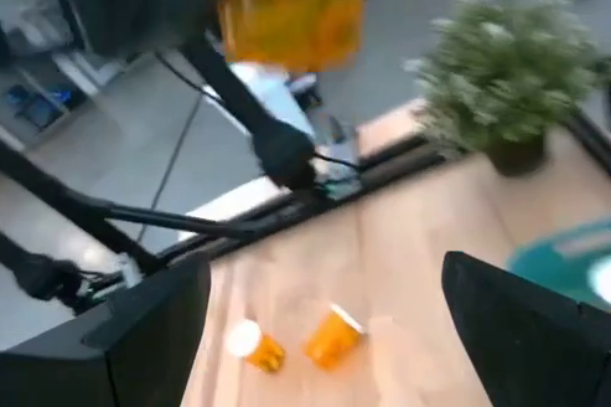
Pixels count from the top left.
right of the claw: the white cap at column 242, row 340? no
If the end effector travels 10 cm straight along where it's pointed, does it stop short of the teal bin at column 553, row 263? yes
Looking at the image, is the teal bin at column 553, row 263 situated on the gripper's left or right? right
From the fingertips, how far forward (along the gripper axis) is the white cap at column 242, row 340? about 305 mm
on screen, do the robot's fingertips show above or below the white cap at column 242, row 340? above
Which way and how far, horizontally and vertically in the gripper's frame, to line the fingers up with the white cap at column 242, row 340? 66 mm left and 282 mm down
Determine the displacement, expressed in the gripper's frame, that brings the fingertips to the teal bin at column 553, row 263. 232 mm right, 127 mm down and 222 mm forward
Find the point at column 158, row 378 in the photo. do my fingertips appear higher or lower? higher
